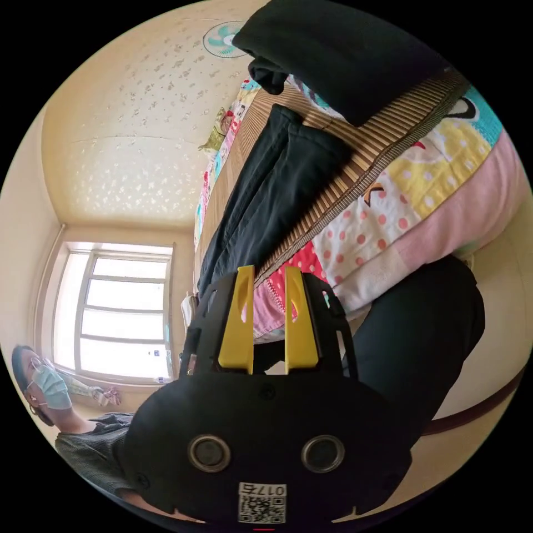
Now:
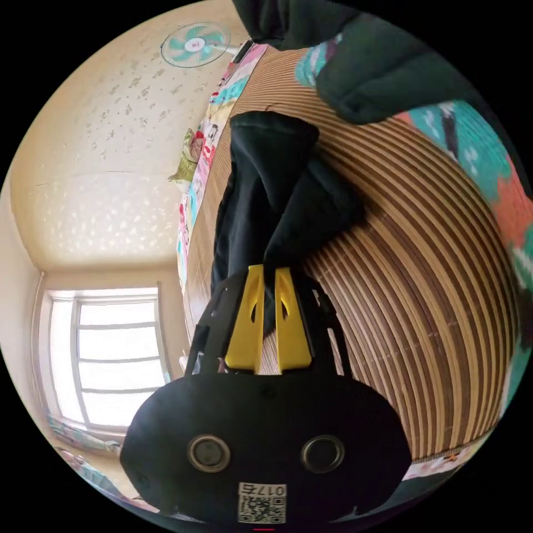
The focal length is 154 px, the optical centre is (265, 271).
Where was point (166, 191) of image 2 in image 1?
[194, 159]
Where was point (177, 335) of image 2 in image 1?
[184, 291]
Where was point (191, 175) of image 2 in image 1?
[219, 145]
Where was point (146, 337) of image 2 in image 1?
[154, 292]
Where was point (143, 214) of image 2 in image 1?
[171, 178]
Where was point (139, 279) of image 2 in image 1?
[157, 238]
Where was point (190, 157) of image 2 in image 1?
[220, 130]
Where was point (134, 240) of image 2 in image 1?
[158, 201]
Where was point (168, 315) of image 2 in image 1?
[178, 272]
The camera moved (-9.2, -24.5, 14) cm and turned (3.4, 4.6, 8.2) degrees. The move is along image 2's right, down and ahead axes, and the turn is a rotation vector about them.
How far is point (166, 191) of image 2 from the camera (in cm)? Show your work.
Match in image 1: (194, 159)
Lens distortion: too large to triangulate
Estimated depth ≈ 118.0 cm
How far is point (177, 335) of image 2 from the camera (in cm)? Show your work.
Match in image 1: (184, 291)
Lens distortion: too large to triangulate
Estimated depth ≈ 165.8 cm
